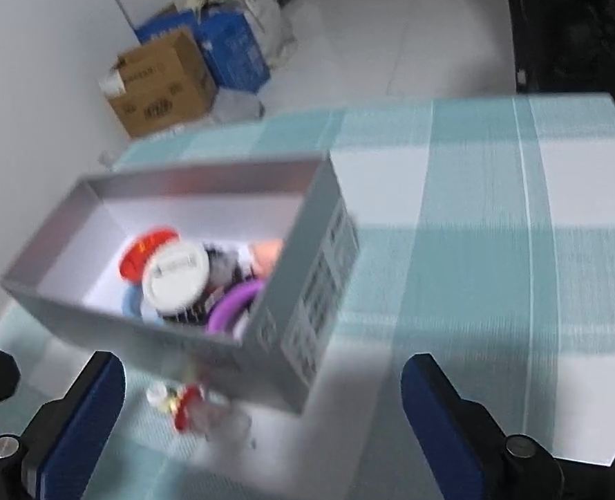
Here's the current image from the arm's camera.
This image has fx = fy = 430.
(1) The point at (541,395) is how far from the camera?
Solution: 14.2 cm
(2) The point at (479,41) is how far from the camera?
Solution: 121.5 cm
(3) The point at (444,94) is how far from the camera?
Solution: 105.9 cm
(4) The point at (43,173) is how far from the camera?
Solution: 94.7 cm
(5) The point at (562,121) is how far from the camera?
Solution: 24.0 cm
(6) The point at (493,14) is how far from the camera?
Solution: 134.6 cm
